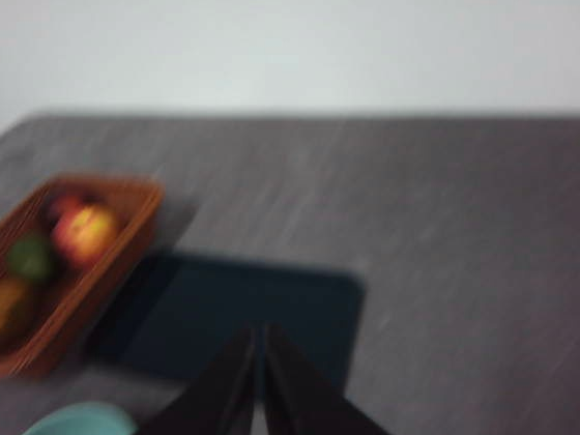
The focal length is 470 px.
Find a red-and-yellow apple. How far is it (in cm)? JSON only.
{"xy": [86, 231], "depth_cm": 53.7}
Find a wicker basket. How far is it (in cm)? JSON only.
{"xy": [69, 301], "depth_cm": 45.8}
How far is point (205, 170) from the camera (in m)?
0.692
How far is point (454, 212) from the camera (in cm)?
53.4
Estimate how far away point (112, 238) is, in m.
0.550
